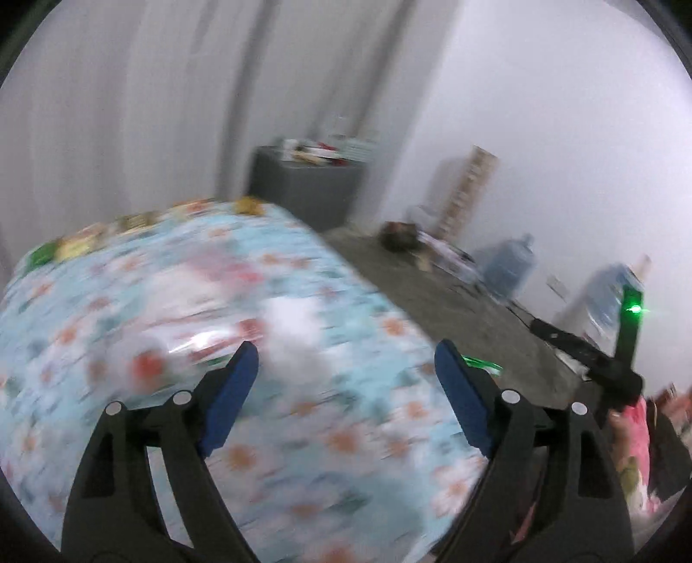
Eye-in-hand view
Given 59cm, is the floral bed at (303, 303) nearer the camera than that? Reply YES or NO. YES
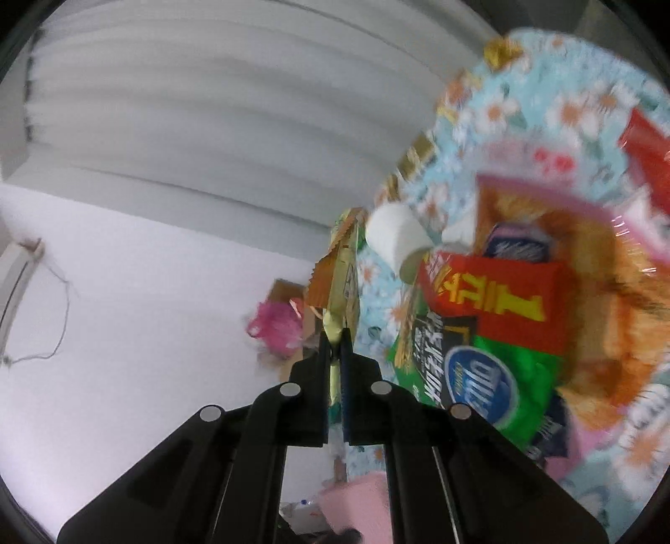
Given 20cm, is the yellow-orange wrapper at (341, 272) nearer the camera than that? Reply YES or NO. YES
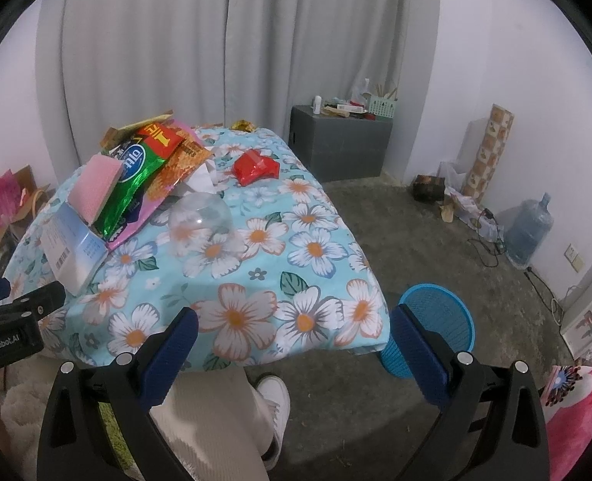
Given 10cm, is the red packet at (256, 168) nearer the camera than that? Reply YES or NO. NO
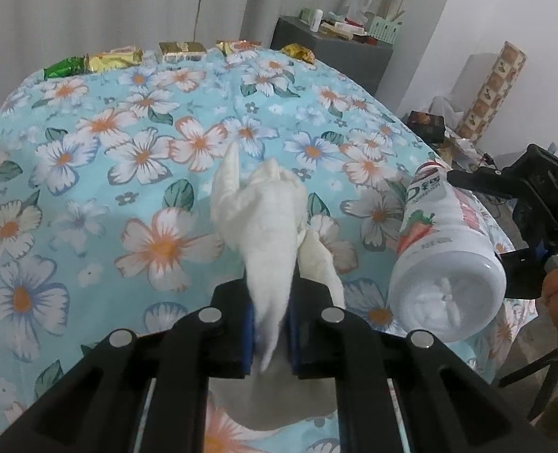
Given 30cm, is the desk at (50, 182) nearer the camera than that? Reply YES or NO. YES
